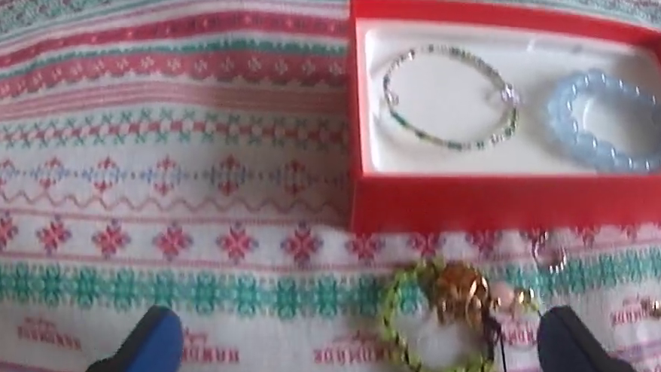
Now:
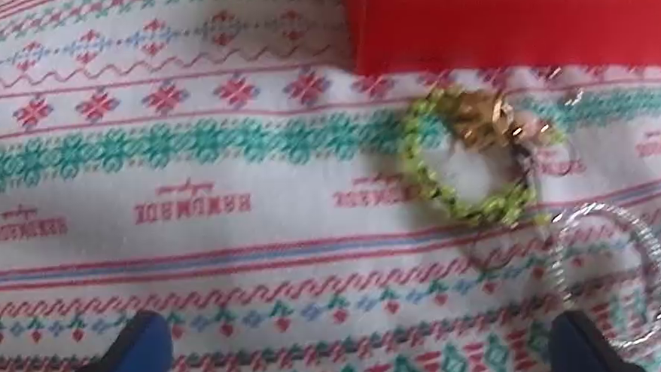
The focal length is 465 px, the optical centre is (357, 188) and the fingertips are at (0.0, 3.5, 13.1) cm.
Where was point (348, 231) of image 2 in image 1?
out of view
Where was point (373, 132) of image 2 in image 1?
[356, 296]
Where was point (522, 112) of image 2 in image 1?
[500, 284]
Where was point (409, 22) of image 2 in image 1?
[399, 206]
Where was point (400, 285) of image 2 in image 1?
out of view
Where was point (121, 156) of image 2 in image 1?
[130, 297]
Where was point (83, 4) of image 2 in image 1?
[102, 123]
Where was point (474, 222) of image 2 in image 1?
out of view
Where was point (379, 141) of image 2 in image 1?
[361, 304]
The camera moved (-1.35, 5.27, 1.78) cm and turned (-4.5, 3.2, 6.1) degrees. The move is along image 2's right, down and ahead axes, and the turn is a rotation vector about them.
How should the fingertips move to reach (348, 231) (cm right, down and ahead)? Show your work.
Match in image 1: out of view, so can't triangulate
Depth by eye ≈ 16.3 cm
Right of the camera = (x - centre x) · depth / focal length = (348 - 357) · 16.3 / 465 = -0.3 cm
Down from the camera = (y - centre y) · depth / focal length = (231 - 188) · 16.3 / 465 = 1.5 cm
From the fingertips = (right, down, depth) - fingertips = (-0.3, 1.5, 16.3) - (0.0, 3.5, 13.1) = (-0.3, -2.0, 3.2) cm
If I closed now, would that point be between the fingertips? no
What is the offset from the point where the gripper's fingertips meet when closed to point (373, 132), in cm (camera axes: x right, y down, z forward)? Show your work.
Match in image 1: (356, 296)
Lens distortion: small
Corrected for the turn = (356, 296) rotated by (4.5, -3.2, -6.1) degrees = (340, 259)
Disparity in y = 259 - 132 = 127 px
Pixels from centre = 259 - 188 = 71 px
Depth = (focal length · move down - pixels from centre · move ahead) / disparity = (465 · 5.27 - 71 · 1.78) / 127 = (2450.55 - 126.38) / 127 = 2324.17 / 127 = 18.3 cm
Right of the camera = (x - centre x) · depth / focal length = (373 - 357) · 18.3 / 465 = 0.6 cm
Down from the camera = (y - centre y) · depth / focal length = (132 - 188) · 18.3 / 465 = -2.2 cm
From the fingertips = (right, down, depth) - fingertips = (0.6, -2.2, 18.3) - (0.0, 3.5, 13.1) = (0.6, -5.7, 5.2) cm
If I closed now, would that point be between the fingertips? no
